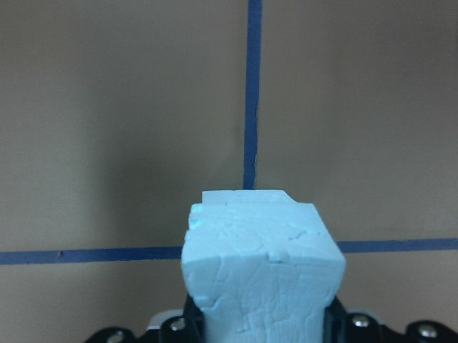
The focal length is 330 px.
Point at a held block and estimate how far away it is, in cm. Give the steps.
Pixel: (261, 265)
Opposite edges: (181, 266), (345, 266)
Size in the image = 345 - 181 = 164 px
Physical size ≈ 6.2 cm
Depth = focal length * physical size / size in the image = 330 * 6.2 / 164 = 12.5 cm
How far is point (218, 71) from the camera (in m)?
0.234
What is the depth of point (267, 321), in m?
0.128
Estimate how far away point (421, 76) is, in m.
0.247
